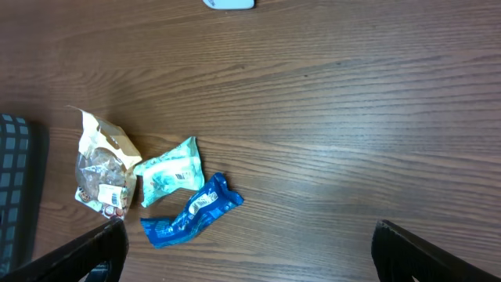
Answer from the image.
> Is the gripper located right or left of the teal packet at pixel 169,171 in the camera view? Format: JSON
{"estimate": "right"}
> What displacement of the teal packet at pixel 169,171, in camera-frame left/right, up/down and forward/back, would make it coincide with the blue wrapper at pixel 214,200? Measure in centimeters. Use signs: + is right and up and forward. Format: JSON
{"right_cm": 7.4, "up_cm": -3.8, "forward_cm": -2.3}
